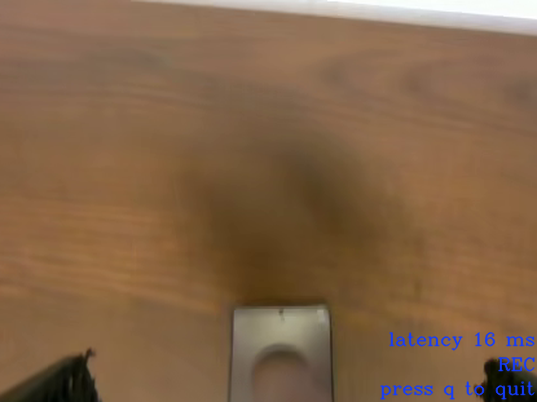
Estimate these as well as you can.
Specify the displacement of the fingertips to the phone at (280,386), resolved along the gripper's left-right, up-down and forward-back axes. Left: 1.4 centimetres, down: 16.9 centimetres, forward: 16.1 centimetres
